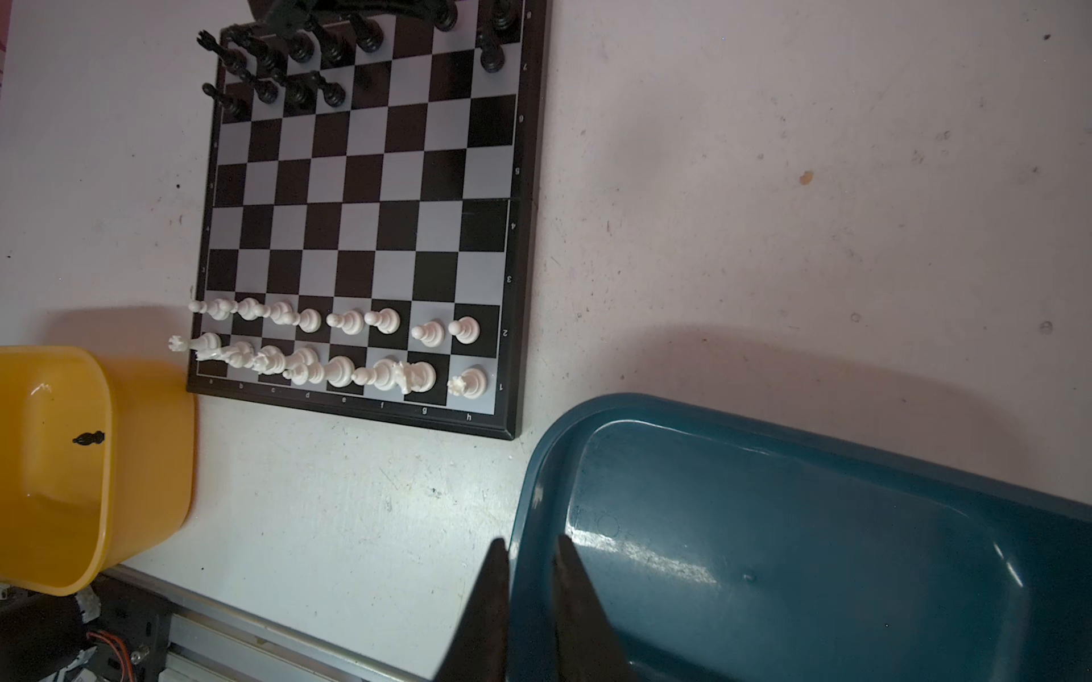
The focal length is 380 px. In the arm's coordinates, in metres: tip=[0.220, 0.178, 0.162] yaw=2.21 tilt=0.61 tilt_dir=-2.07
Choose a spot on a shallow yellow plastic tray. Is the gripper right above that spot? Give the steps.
Shallow yellow plastic tray: pixel (111, 493)
Spot straight below the gripper: (589, 447)
Offset right in the image ≈ -0.320 m
Offset up in the image ≈ -0.035 m
Image right, in the arm's axes = (cos(yaw), sin(yaw)) = (cos(2.21), sin(2.21)) = (-0.597, 0.803)
Image up, in the arm's axes = (-sin(yaw), cos(yaw)) = (-0.803, -0.597)
Move = offset right × image right + offset up × image up = -0.320 × (-0.597, 0.803) + (-0.035) × (-0.803, -0.597) = (0.219, -0.236) m
Target = tip + move = (0.220, 0.178) + (0.219, -0.236) = (0.439, -0.058) m
Length of the move = √(0.219² + (-0.236)²) = 0.322 m
Lined up (within 0.02 m)? 0.322 ≥ 0.02, so no
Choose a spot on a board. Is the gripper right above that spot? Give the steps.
Board: pixel (369, 204)
Spot straight below the gripper: (589, 447)
Offset right in the image ≈ -0.150 m
Offset up in the image ≈ 0.154 m
Image right, in the arm's axes = (cos(yaw), sin(yaw)) = (cos(2.21), sin(2.21)) = (-0.597, 0.803)
Image up, in the arm's axes = (-sin(yaw), cos(yaw)) = (-0.803, -0.597)
Move = offset right × image right + offset up × image up = -0.150 × (-0.597, 0.803) + 0.154 × (-0.803, -0.597) = (-0.034, -0.212) m
Target = tip + move = (0.220, 0.178) + (-0.034, -0.212) = (0.186, -0.034) m
Length of the move = √((-0.034)² + (-0.212)²) = 0.215 m
Lined up (within 0.02 m)? 0.215 ≥ 0.02, so no
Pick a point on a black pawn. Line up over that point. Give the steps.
Black pawn: pixel (233, 105)
Spot straight below the gripper: (589, 447)
Offset right in the image ≈ -0.274 m
Offset up in the image ≈ 0.242 m
Image right, in the arm's axes = (cos(yaw), sin(yaw)) = (cos(2.21), sin(2.21)) = (-0.597, 0.803)
Image up, in the arm's axes = (-sin(yaw), cos(yaw)) = (-0.803, -0.597)
Move = offset right × image right + offset up × image up = -0.274 × (-0.597, 0.803) + 0.242 × (-0.803, -0.597) = (-0.031, -0.364) m
Target = tip + move = (0.220, 0.178) + (-0.031, -0.364) = (0.189, -0.186) m
Length of the move = √((-0.031)² + (-0.364)²) = 0.365 m
Lined up before moving (within 0.02 m)? 0.365 ≥ 0.02, so no
